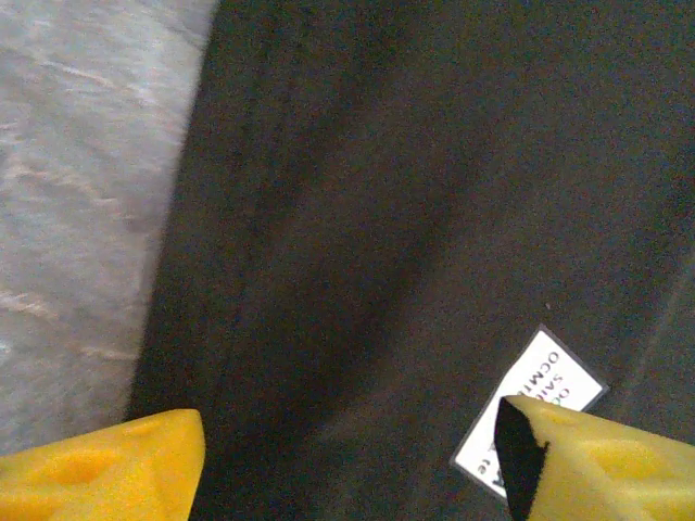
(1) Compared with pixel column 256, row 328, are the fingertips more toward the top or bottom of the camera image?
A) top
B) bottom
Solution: B) bottom
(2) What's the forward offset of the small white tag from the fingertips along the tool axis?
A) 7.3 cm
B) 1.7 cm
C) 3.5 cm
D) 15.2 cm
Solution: C) 3.5 cm
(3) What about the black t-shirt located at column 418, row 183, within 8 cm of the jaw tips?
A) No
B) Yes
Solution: B) Yes
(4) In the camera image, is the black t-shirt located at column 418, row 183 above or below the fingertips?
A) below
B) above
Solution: B) above
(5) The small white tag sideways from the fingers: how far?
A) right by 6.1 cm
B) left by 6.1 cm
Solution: A) right by 6.1 cm
